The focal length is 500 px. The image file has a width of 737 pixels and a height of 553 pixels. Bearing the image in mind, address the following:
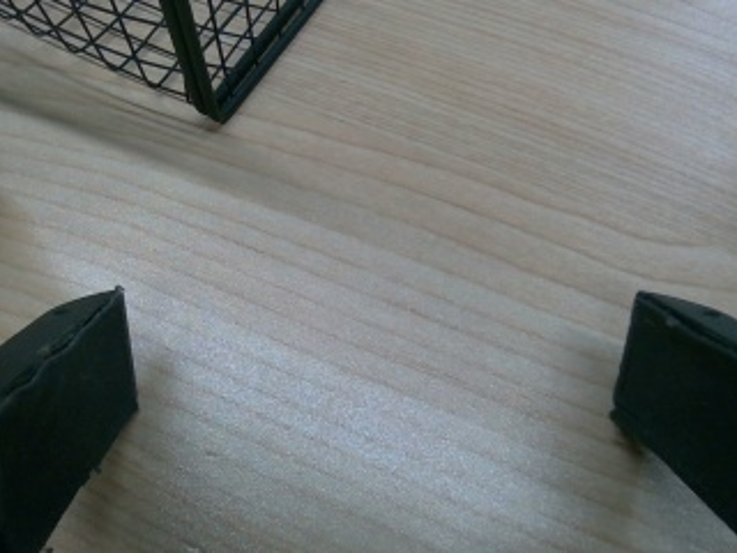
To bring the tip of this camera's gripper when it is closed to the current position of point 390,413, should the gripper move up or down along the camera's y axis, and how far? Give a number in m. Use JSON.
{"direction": "down", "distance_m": 0.020}

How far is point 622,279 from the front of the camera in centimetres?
11.2

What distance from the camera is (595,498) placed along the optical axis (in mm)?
92

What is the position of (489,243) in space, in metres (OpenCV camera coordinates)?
(0.027, -0.007, 0.114)

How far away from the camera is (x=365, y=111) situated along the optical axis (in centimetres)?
12.9

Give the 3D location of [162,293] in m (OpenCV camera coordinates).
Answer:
(-0.044, 0.004, 0.103)

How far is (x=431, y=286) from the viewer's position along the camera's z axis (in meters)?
0.108

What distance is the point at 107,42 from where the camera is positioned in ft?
0.445

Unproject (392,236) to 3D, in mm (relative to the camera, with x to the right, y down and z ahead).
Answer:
(5, -9, 113)

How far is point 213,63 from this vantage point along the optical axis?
134 millimetres

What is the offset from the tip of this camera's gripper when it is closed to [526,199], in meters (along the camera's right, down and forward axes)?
(0.036, -0.024, 0.007)

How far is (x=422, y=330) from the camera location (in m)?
0.104

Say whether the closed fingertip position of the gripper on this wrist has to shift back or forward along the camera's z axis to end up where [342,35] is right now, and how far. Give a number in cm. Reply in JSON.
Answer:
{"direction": "forward", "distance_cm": 2.9}

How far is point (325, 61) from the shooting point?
0.449 feet

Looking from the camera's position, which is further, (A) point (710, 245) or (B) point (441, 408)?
(A) point (710, 245)

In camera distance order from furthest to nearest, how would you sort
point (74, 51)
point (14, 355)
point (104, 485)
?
point (74, 51), point (104, 485), point (14, 355)

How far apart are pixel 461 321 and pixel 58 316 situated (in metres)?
0.073

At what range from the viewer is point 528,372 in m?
0.101

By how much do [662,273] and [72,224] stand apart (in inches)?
5.19

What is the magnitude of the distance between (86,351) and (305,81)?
0.094 meters

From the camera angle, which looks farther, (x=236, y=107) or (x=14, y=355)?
(x=236, y=107)

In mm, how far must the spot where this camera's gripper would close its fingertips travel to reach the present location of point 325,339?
16

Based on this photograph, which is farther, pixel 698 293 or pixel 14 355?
pixel 698 293

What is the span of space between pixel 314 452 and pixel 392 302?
3.4 centimetres

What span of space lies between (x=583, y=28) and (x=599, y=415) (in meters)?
0.112

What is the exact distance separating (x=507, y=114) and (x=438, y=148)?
0.073ft

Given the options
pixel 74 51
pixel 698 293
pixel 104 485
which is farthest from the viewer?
pixel 74 51
